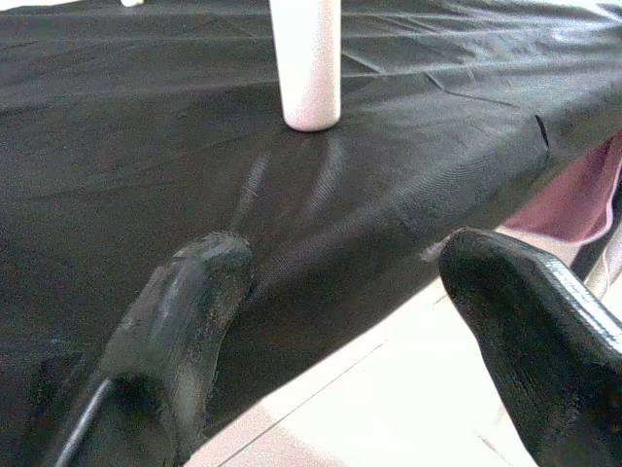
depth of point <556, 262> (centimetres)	7.4
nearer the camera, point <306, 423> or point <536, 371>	point <536, 371>
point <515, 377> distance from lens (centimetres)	7.2
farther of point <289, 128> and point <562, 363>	point <289, 128>
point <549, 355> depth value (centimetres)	6.3
